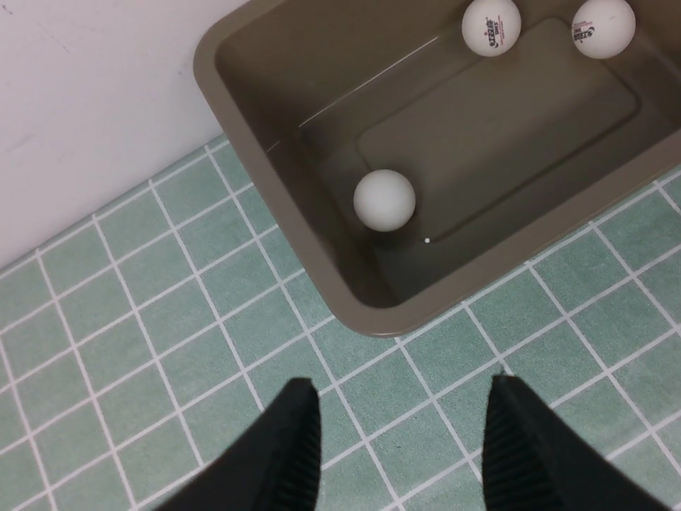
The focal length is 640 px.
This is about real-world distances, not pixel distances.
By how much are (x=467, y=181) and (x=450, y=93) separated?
0.235ft

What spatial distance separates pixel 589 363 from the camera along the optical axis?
371 millimetres

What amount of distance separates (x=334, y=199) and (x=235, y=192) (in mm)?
75

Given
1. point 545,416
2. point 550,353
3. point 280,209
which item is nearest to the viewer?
point 545,416

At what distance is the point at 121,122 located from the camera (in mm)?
437

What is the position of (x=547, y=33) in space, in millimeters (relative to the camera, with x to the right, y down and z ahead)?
(150, -160, 456)

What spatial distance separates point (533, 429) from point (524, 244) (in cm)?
23.0

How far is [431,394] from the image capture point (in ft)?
1.258

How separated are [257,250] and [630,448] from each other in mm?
264

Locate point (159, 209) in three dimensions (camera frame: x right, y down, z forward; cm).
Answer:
(-13.0, -3.3, 47.4)

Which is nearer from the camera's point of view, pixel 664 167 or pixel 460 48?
pixel 664 167

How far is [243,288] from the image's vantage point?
43.6 centimetres

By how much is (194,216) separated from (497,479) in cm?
38.9

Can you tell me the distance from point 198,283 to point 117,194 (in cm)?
10.1

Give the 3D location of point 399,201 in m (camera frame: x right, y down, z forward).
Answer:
(0.037, -0.034, 0.399)

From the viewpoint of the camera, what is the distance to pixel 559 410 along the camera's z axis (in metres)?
0.365

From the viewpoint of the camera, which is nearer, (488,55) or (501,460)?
(501,460)

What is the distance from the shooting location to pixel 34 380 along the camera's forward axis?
17.56 inches

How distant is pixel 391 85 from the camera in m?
0.467

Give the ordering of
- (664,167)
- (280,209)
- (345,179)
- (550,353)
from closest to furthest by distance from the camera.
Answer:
(664,167) → (280,209) → (550,353) → (345,179)

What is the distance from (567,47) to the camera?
0.449 meters

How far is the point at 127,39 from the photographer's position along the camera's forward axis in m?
0.394

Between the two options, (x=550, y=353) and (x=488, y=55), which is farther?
(x=488, y=55)
